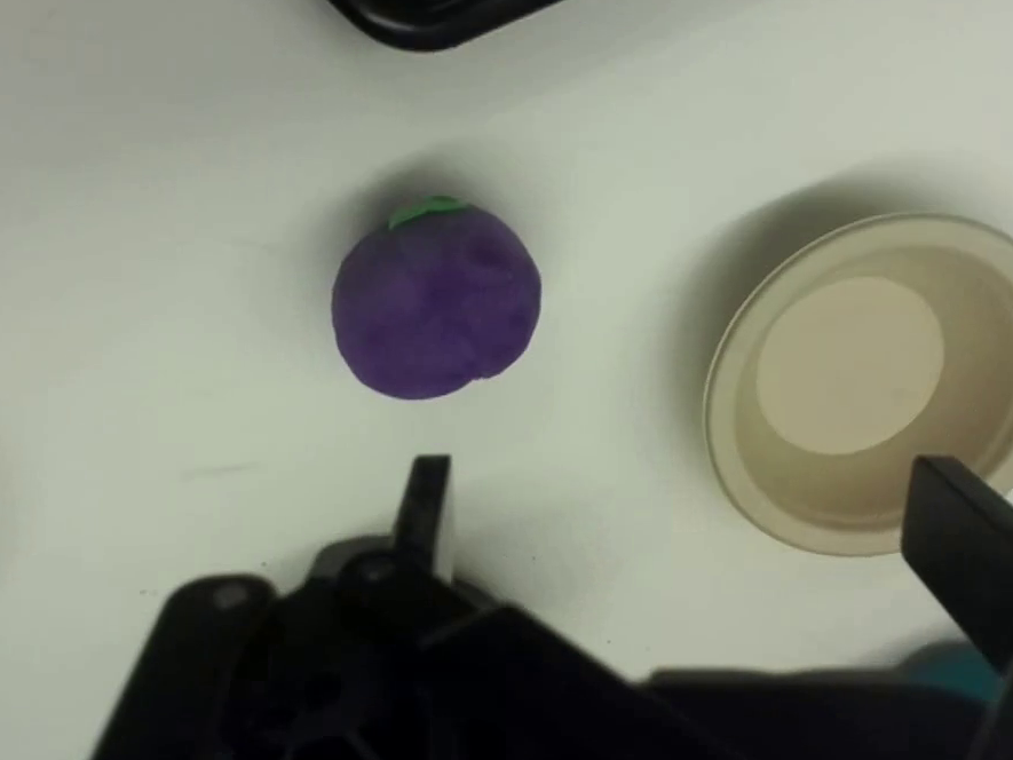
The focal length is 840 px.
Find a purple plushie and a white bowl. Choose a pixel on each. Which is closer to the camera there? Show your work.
Purple plushie: pixel (437, 289), depth ≈ 29.2 cm
White bowl: pixel (895, 351), depth ≈ 38.6 cm
Compare the depths: 29.2 < 38.6
Closer: purple plushie
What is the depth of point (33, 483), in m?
0.38
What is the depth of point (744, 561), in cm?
42.8
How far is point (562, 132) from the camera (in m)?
0.34
